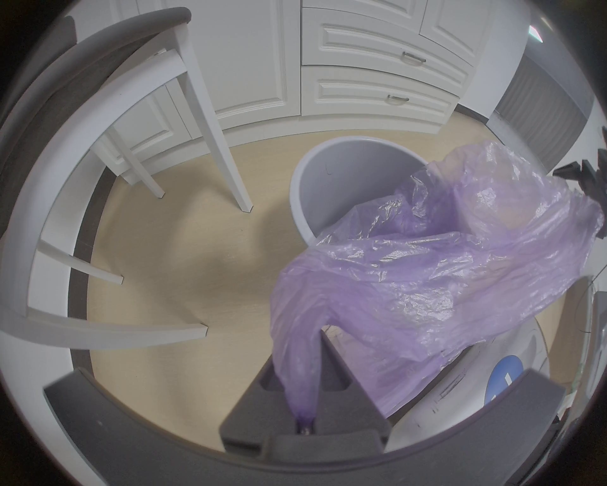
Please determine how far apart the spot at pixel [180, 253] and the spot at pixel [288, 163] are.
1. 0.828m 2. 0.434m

2.

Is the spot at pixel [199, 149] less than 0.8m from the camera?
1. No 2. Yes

2.

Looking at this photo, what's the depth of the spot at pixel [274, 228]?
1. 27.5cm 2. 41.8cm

2.

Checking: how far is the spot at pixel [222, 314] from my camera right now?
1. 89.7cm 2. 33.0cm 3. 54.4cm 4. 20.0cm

2.

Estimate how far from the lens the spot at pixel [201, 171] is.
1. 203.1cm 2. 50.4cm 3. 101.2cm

2.

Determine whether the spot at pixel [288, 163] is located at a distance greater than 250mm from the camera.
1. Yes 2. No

1.

